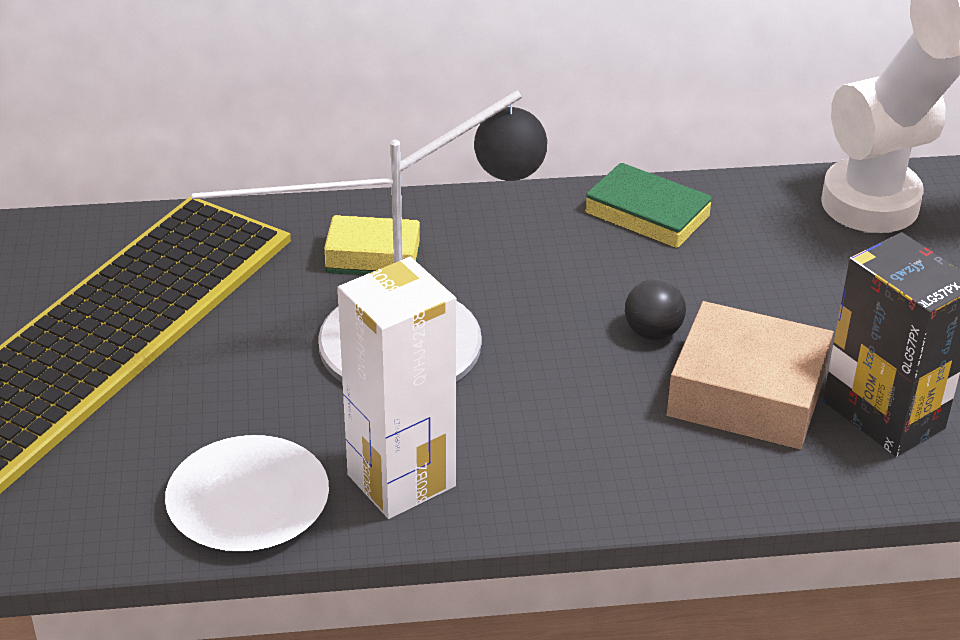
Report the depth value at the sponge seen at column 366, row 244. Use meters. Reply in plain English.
Roughly 1.69 meters from the viewpoint.

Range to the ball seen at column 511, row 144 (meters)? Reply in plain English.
1.48 meters.

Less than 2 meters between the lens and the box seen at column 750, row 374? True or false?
true

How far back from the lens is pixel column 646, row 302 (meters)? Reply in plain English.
It's about 1.59 meters away.

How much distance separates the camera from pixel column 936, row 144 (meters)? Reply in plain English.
2.08 meters, roughly.

